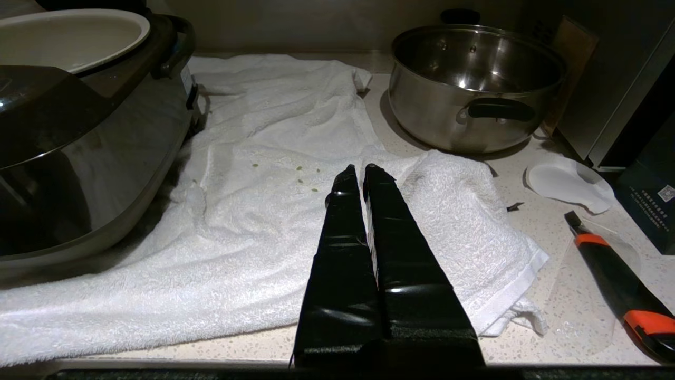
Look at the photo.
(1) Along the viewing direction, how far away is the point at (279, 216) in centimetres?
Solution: 40.1 centimeters
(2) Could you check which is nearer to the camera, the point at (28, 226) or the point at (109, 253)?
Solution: the point at (28, 226)
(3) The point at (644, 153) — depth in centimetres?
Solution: 40.4 centimeters
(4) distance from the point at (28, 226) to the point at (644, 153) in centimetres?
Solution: 64.2 centimeters
